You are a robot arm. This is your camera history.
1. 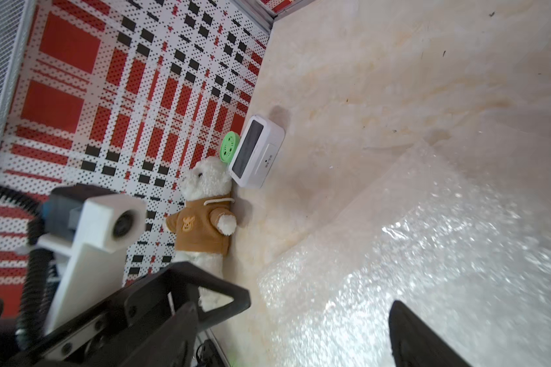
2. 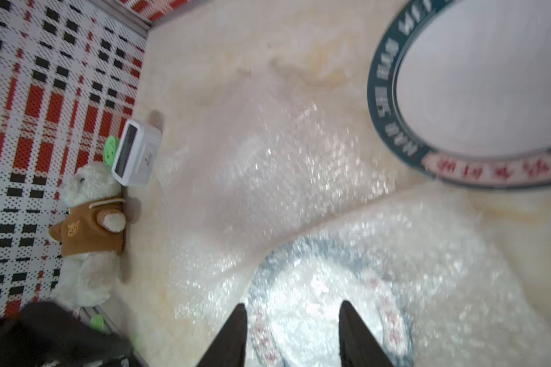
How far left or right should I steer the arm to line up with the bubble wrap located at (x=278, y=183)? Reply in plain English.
0.6 inches to the left, approximately.
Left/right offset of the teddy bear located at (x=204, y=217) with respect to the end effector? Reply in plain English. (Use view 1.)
Probably 7.1 inches to the left.
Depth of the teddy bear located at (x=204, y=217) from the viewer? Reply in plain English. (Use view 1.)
It's 18.5 inches away.
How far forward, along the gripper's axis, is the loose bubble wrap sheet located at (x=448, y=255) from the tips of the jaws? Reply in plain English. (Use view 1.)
Approx. 4.1 inches.
